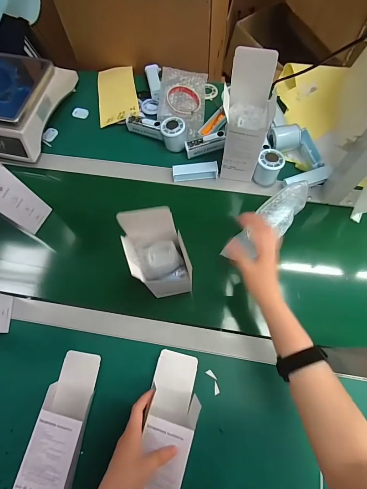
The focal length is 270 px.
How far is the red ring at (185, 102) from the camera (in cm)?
68.0
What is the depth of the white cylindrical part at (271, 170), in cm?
60.4
